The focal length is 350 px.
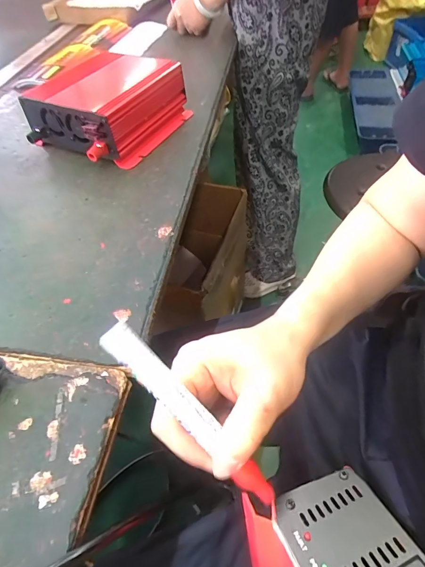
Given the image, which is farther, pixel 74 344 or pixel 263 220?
pixel 263 220

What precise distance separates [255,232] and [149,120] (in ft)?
2.162

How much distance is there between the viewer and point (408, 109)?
0.267m

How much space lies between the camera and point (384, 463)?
0.301 meters

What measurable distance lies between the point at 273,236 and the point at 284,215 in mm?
75

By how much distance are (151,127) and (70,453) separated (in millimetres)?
395

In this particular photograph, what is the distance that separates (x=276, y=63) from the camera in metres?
0.729

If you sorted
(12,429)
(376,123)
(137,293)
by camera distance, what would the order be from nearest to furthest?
(12,429), (137,293), (376,123)

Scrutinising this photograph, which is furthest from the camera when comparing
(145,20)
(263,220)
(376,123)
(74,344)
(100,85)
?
(376,123)

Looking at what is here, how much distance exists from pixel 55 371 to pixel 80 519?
10.4cm

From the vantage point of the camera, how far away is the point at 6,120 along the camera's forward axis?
512 millimetres

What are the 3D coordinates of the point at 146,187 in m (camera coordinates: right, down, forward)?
(-0.077, -0.111, 0.404)

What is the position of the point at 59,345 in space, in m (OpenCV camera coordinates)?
(-0.122, 0.049, 0.278)

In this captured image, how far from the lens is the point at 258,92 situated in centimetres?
76.4

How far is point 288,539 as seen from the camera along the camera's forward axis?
0.183 m

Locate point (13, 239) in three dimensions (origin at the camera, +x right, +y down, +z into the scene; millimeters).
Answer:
(-206, -46, 360)

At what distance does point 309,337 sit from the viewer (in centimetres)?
24.0

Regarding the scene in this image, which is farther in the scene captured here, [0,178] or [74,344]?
[0,178]

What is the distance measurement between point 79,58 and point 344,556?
2.452 feet

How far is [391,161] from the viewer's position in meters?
0.800

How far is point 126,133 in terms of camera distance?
0.424 meters

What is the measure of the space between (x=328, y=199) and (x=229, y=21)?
42.8 centimetres
